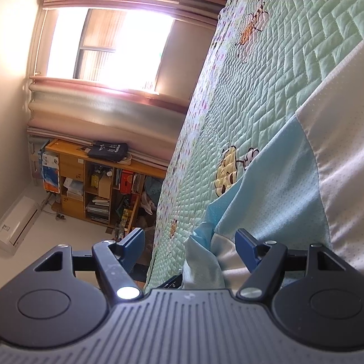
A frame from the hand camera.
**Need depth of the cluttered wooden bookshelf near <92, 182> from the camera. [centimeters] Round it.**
Roughly 237 centimeters.

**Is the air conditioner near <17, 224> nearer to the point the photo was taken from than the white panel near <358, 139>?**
no

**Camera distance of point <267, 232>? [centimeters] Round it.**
Point <267, 232> sits about 14 centimeters away.

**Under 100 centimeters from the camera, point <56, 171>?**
no

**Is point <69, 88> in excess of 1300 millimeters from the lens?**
yes

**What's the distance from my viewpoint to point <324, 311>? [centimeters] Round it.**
Its depth is about 4 centimeters.

